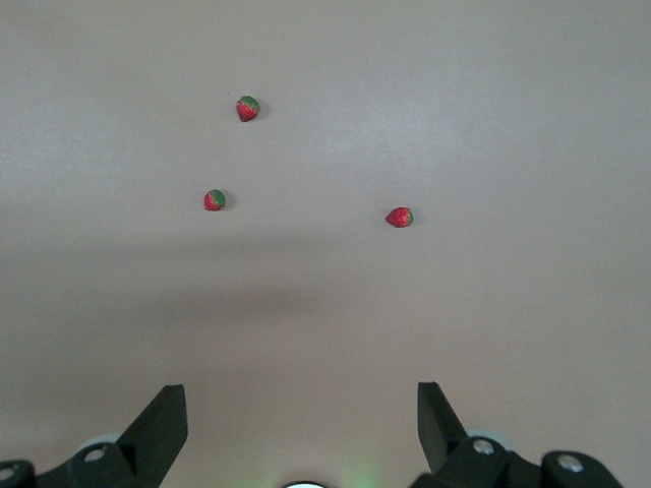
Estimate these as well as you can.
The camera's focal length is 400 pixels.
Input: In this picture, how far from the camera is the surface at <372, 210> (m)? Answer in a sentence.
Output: The camera sees the surface at <372, 210> at a depth of 0.626 meters.
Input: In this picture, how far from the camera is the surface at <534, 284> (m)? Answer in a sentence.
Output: The camera sees the surface at <534, 284> at a depth of 0.642 meters.
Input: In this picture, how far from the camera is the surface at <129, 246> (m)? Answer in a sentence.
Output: The camera sees the surface at <129, 246> at a depth of 0.640 meters.
